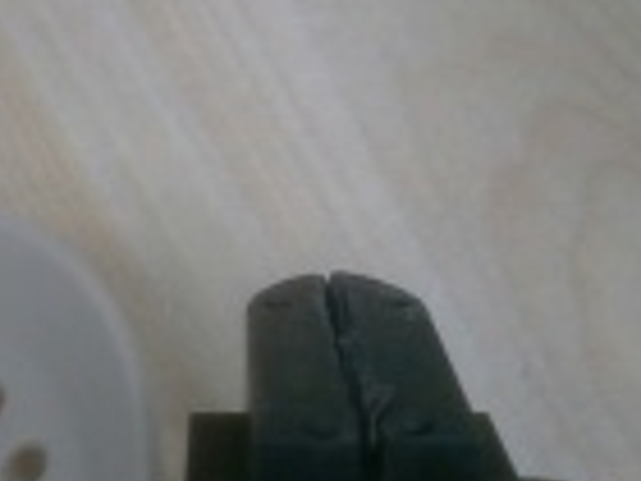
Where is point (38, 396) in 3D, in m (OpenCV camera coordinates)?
(-0.041, 0.023, 0.142)

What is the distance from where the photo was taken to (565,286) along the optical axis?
161mm

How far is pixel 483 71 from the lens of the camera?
0.559 feet

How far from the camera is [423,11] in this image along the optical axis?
0.173 metres

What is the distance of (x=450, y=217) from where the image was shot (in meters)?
0.164

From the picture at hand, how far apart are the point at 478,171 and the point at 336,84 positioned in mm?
28

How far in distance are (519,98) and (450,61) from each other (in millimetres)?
13

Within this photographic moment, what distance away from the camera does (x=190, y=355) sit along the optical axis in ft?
0.510

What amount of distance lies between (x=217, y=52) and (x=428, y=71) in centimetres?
3.5

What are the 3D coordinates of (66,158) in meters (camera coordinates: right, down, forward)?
(-0.043, -0.014, 0.163)

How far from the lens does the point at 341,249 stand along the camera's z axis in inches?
6.35

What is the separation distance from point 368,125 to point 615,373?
0.056 metres

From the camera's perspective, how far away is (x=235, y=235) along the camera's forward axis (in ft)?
0.528

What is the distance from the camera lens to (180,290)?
0.158m

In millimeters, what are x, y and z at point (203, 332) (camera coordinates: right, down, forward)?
(-19, 15, 157)

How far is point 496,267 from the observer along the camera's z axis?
6.37 inches
